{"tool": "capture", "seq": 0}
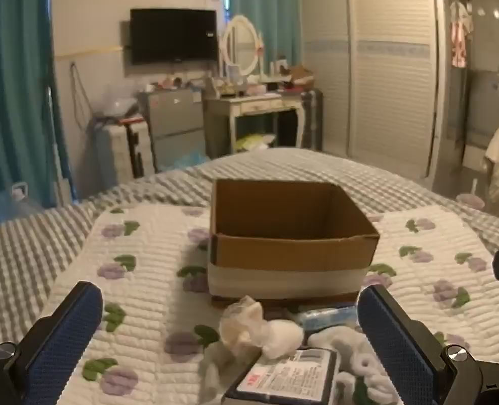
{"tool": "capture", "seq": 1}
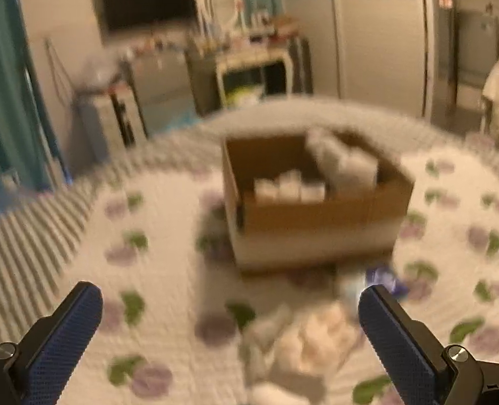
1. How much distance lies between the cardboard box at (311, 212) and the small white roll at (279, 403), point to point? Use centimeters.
about 18.4 cm
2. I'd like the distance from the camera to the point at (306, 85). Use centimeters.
about 259.4 cm
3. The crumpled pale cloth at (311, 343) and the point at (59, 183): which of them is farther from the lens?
the point at (59, 183)
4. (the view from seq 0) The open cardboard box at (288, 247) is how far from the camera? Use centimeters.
about 35.2 cm
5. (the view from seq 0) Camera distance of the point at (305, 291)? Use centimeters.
about 38.5 cm
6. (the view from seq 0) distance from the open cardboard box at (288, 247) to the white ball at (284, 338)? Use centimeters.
about 11.5 cm
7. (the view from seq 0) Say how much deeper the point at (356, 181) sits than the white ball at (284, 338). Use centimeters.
about 47.5 cm
